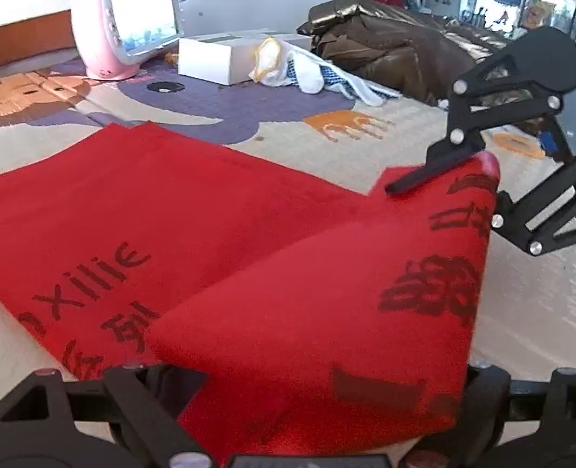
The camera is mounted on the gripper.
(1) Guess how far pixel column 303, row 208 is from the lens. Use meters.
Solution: around 0.242 meters
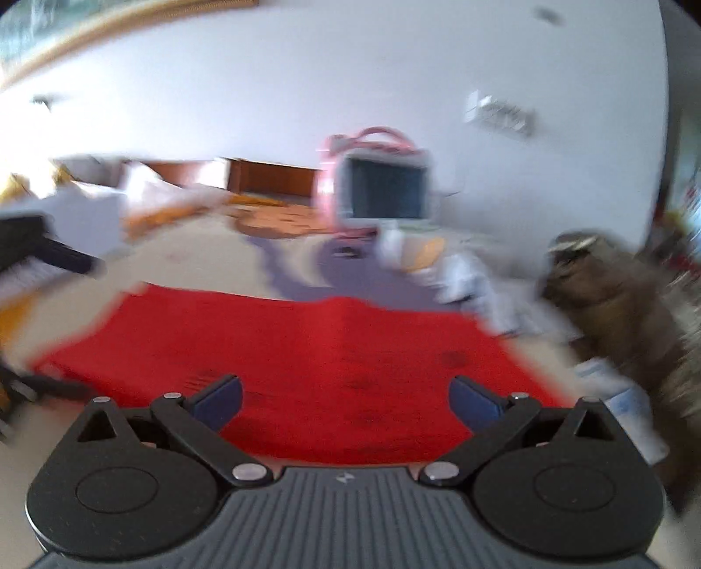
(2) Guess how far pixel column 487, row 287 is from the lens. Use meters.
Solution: around 0.387 meters
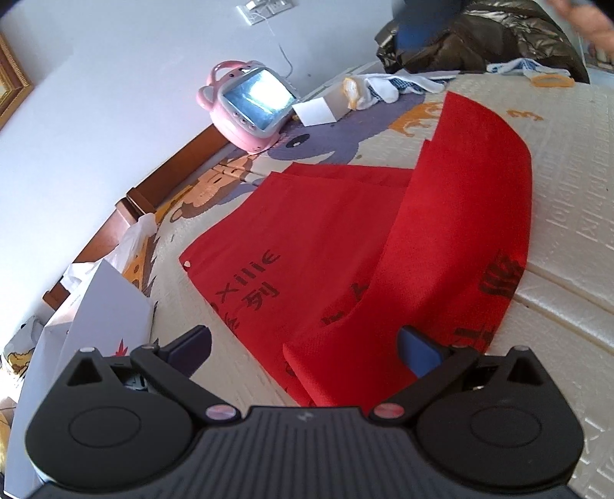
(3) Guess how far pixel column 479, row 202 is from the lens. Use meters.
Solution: around 0.133 meters
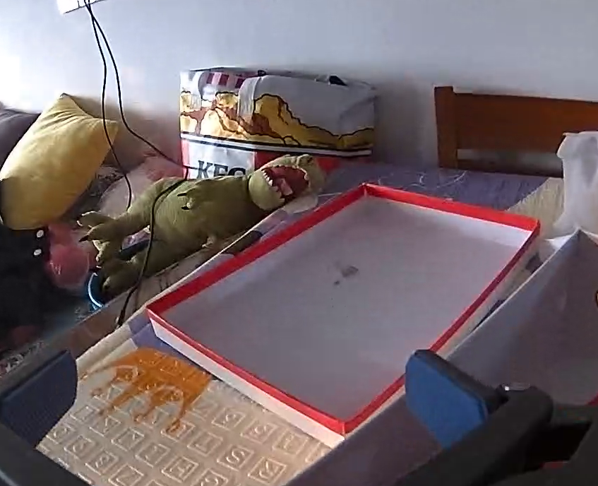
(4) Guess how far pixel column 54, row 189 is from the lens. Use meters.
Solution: around 1.012 meters
